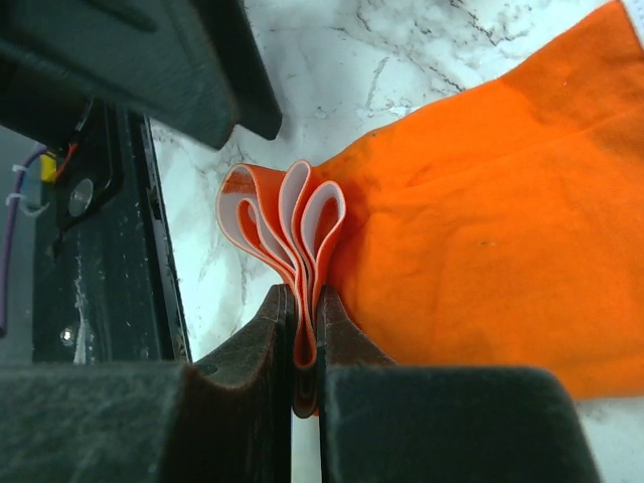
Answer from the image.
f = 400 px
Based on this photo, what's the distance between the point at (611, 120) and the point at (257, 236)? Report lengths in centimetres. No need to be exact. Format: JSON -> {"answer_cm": 12}
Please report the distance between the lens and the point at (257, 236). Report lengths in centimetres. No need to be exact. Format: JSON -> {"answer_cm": 15}
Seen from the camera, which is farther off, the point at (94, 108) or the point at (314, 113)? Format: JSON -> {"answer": "point at (94, 108)"}
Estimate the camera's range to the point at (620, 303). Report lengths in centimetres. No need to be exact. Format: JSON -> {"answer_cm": 10}
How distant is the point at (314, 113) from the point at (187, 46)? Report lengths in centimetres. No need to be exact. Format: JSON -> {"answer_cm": 9}
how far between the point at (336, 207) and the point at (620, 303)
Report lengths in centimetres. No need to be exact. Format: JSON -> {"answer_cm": 9}
